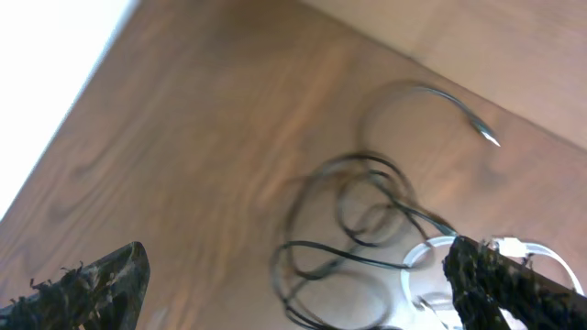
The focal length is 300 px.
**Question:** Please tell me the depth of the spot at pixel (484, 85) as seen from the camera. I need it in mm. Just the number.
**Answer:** 340

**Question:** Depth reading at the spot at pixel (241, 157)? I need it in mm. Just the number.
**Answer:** 411

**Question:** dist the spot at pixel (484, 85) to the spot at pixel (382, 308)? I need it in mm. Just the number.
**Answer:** 291

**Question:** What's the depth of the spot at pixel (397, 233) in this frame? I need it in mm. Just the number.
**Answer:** 368

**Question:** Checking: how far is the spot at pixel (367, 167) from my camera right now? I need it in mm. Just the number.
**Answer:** 380

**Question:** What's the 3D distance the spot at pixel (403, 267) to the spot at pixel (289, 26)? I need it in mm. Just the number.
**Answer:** 351

